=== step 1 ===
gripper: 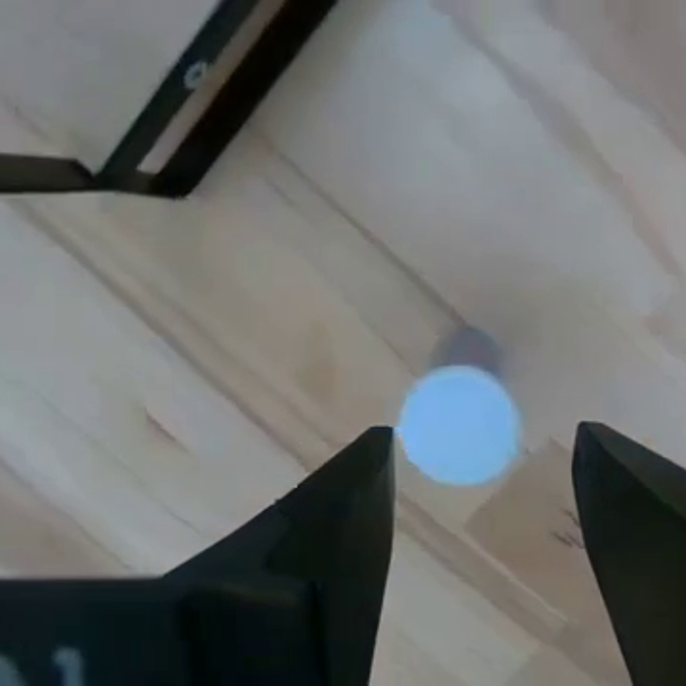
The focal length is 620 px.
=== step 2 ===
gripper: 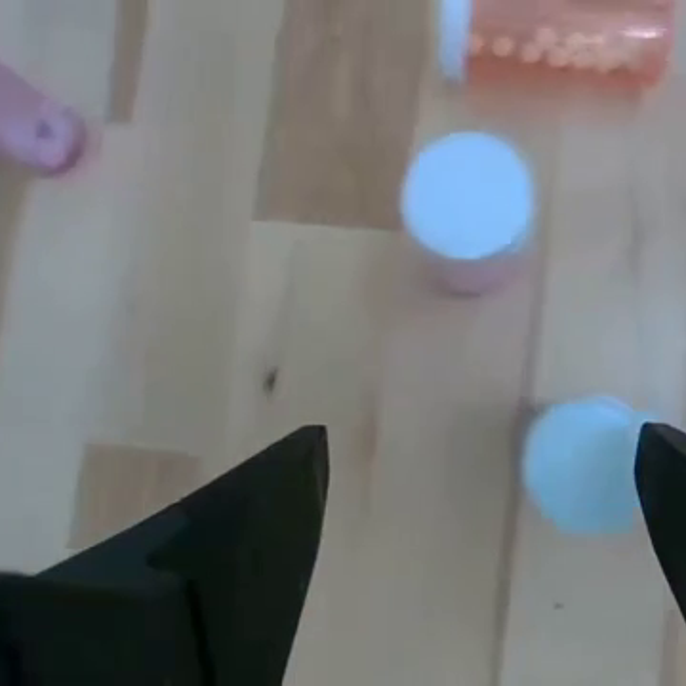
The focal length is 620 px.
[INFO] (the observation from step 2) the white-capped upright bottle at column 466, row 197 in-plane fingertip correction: left 3mm and up 40mm
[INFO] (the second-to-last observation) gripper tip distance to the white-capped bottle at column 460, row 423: 25mm
